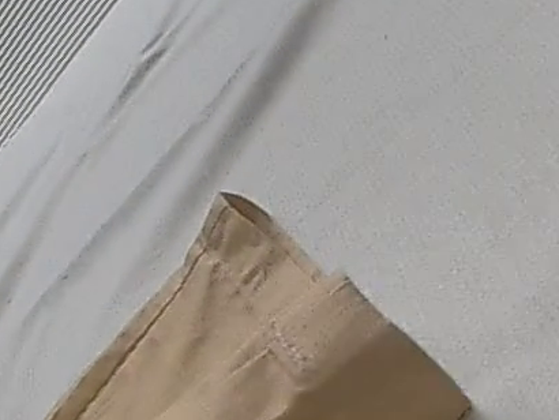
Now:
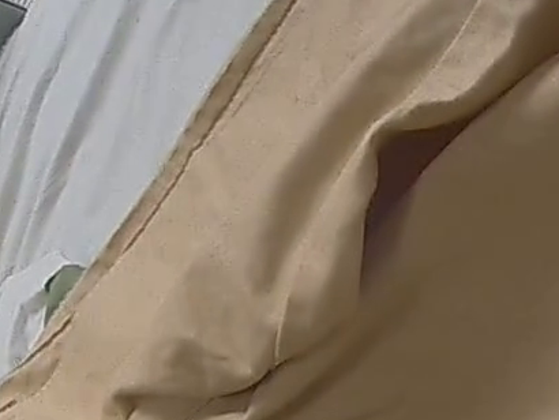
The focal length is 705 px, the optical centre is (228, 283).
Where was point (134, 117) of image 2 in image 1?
out of view
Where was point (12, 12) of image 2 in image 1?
out of view
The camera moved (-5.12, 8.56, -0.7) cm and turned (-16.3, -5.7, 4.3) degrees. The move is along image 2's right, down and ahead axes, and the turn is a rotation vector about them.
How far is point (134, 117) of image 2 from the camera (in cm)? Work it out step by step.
In image 1: out of view, so can't triangulate
Depth ≈ 51.7 cm
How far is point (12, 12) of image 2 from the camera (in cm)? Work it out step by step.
In image 1: out of view, so can't triangulate
Depth ≈ 126.4 cm
